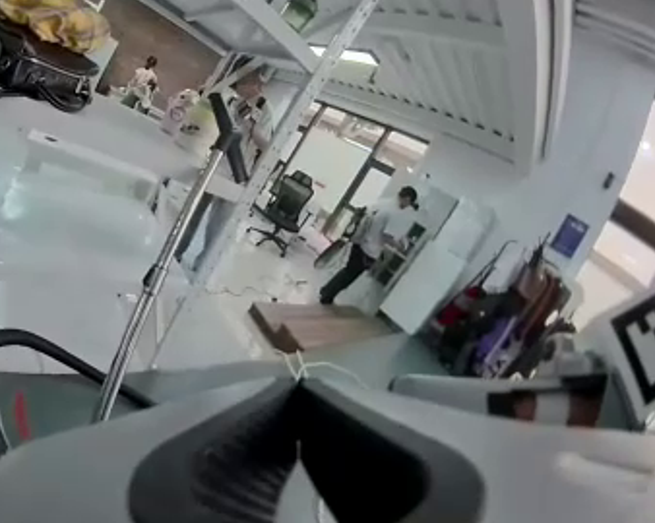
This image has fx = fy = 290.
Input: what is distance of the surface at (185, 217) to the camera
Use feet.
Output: That's 2.0 feet.
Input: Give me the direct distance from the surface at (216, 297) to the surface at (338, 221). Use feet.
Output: The distance is about 9.1 feet.
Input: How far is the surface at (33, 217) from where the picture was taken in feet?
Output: 2.0 feet, roughly.
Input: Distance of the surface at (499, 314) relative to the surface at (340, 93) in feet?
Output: roughly 13.9 feet
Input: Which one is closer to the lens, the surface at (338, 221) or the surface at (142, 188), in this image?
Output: It looks like the surface at (142, 188) is nearer.
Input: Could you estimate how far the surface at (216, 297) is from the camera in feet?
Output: It's 7.0 feet away.
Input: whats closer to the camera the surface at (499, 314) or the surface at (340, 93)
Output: The surface at (499, 314).
